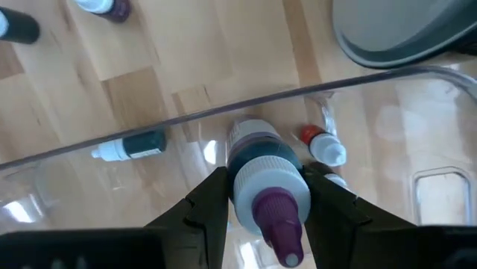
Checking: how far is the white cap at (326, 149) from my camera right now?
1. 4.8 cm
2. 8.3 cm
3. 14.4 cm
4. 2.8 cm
3. 14.4 cm
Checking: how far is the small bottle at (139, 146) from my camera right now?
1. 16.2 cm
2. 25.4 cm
1. 16.2 cm
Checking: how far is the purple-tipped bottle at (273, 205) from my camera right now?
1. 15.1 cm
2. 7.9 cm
2. 7.9 cm
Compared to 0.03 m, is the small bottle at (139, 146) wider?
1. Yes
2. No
2. No
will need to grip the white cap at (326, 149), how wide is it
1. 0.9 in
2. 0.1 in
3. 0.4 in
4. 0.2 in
1. 0.9 in
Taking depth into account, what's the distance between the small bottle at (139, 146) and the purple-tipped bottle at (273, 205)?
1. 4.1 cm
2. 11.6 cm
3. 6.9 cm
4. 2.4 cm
2. 11.6 cm
